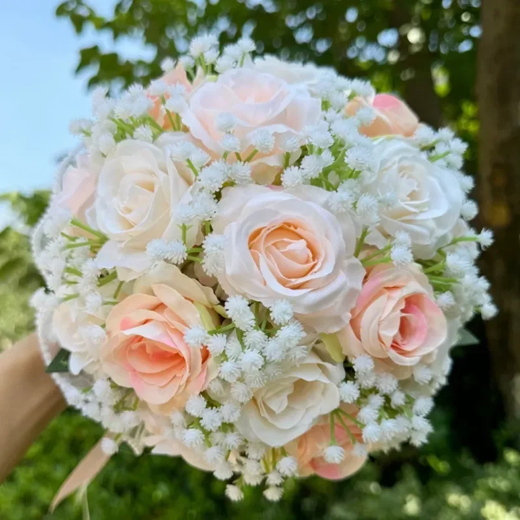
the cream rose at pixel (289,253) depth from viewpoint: 14 inches
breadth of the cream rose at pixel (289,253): 3 inches
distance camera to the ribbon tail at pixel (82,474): 20 inches
